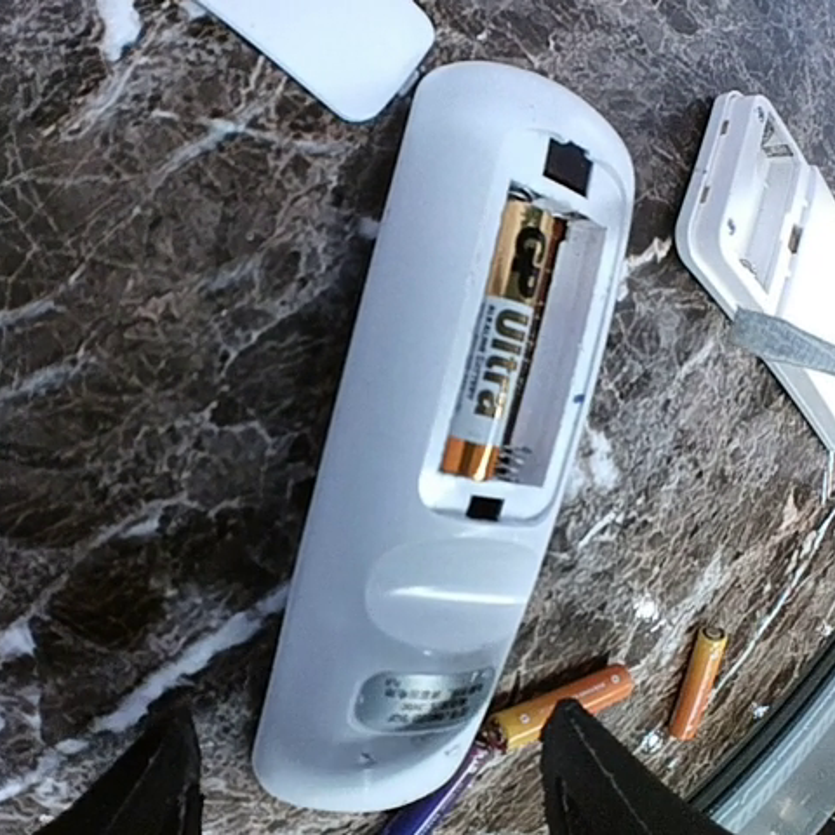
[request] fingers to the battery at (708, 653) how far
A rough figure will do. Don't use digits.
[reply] thirteen centimetres
